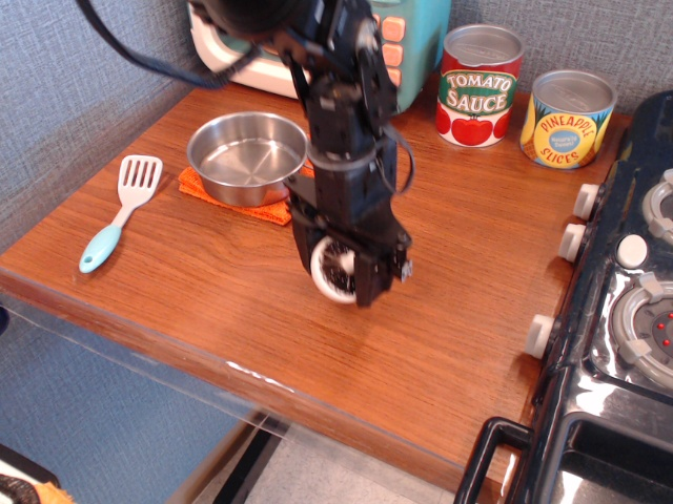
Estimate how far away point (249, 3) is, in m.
0.24
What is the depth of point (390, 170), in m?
0.39
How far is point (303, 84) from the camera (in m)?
0.34
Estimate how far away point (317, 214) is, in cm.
41.5
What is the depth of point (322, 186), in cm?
38.0
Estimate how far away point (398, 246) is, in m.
0.37
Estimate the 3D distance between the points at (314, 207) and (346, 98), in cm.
10.3
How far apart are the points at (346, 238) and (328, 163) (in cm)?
7.0
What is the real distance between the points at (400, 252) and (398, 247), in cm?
0.4
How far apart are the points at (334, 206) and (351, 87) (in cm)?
7.4
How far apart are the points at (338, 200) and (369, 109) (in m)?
0.07
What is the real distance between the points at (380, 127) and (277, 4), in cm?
12.2
